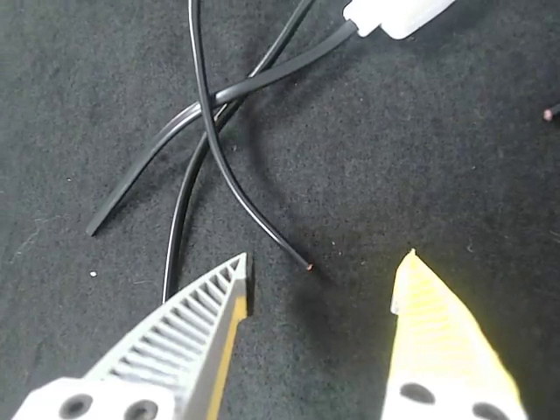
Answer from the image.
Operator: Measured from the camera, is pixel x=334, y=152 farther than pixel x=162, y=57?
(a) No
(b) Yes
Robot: a
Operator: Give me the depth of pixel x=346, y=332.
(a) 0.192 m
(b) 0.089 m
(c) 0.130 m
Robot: c
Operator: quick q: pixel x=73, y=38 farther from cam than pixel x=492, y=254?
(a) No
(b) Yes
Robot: b
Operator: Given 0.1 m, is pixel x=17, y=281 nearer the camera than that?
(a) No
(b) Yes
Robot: a
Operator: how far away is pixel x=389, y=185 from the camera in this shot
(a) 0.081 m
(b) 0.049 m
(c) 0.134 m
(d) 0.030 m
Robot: c
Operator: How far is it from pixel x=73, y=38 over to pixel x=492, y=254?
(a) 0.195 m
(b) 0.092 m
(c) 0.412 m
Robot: a
